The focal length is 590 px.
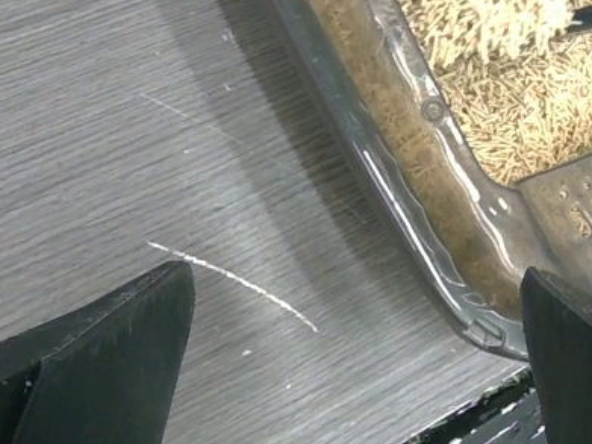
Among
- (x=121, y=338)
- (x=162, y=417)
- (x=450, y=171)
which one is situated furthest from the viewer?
(x=450, y=171)

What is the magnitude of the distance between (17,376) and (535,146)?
232 millimetres

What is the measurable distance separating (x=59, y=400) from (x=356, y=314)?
0.596 ft

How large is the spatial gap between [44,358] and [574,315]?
0.295 feet

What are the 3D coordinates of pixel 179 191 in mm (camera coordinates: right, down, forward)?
(-47, -13, 252)

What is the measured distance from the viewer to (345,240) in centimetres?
26.1

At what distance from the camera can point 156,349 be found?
128mm

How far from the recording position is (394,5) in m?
0.183

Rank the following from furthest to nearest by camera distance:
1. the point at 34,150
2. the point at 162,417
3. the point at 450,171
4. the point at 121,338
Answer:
the point at 34,150 → the point at 450,171 → the point at 162,417 → the point at 121,338

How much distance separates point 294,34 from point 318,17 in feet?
0.035

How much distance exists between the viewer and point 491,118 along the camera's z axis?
25.3 centimetres

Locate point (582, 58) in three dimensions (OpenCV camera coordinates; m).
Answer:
(0.137, -0.079, 0.268)

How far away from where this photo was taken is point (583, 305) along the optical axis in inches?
4.28

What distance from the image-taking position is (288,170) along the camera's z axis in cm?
26.0

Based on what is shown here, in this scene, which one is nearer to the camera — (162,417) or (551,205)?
(162,417)

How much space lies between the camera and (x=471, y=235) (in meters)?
0.187

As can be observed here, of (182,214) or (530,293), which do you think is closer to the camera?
(530,293)

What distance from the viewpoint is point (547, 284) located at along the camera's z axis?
0.409 ft

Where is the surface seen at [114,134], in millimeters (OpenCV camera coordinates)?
(-73, -36, 250)

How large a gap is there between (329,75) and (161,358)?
114 mm

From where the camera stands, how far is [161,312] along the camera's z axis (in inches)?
5.12

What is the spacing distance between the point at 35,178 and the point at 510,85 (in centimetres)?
20.5
